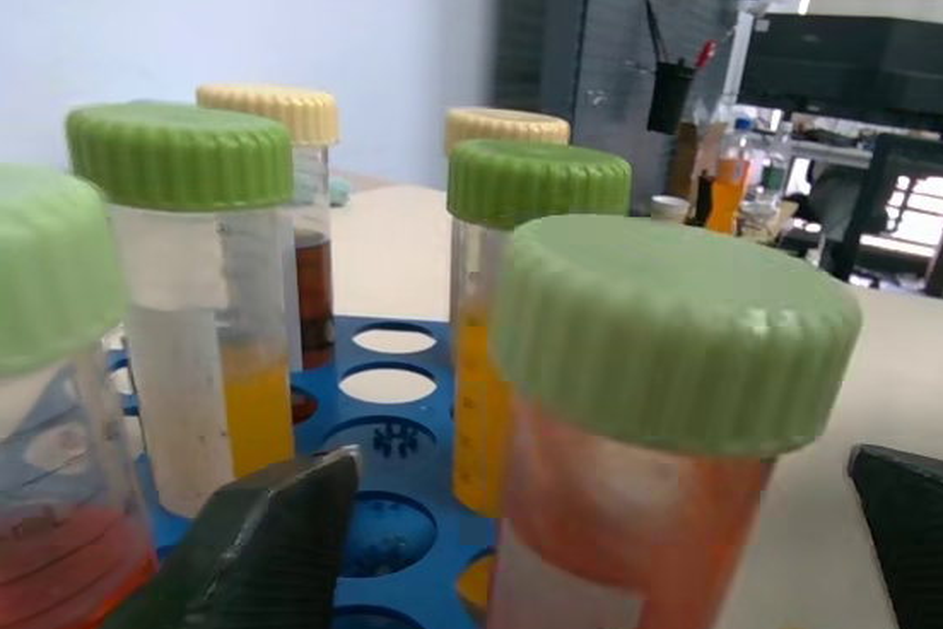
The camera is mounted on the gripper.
[request] Starting at the middle of the photo, does the path to the green cap at (661, 335) head away from or towards the right border?
[reply] towards
[request] Want the green cap at (661, 335) closer to the image centre? Push it from which side, left or right?
[reply] right
